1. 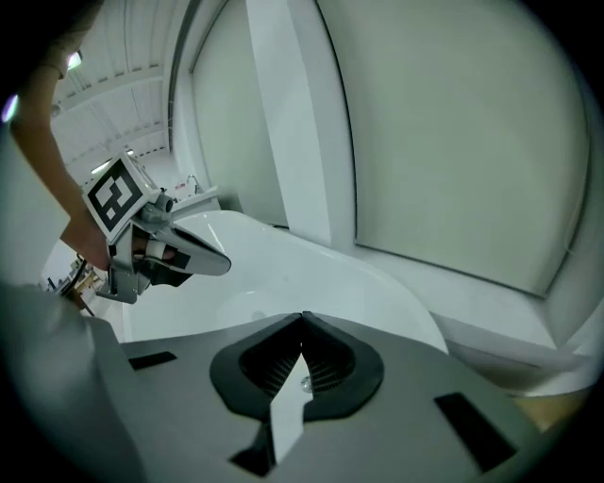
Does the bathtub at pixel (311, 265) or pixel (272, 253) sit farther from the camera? pixel (272, 253)
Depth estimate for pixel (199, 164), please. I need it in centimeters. 135.6
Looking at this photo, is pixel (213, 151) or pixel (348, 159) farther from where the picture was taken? pixel (213, 151)
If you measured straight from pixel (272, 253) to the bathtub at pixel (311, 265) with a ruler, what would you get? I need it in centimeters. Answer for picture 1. 22.6
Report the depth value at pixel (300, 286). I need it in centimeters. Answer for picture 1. 57.8
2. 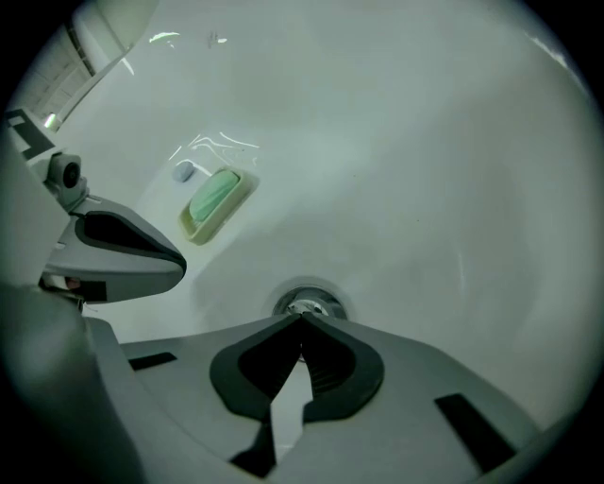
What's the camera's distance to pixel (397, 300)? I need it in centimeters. 11.6
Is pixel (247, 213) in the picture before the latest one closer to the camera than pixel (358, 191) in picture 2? No
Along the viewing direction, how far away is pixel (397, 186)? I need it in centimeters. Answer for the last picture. 13.9
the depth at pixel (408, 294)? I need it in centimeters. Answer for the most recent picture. 11.5
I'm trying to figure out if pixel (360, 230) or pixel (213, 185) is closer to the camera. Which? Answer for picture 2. pixel (360, 230)
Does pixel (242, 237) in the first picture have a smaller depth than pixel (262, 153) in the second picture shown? No
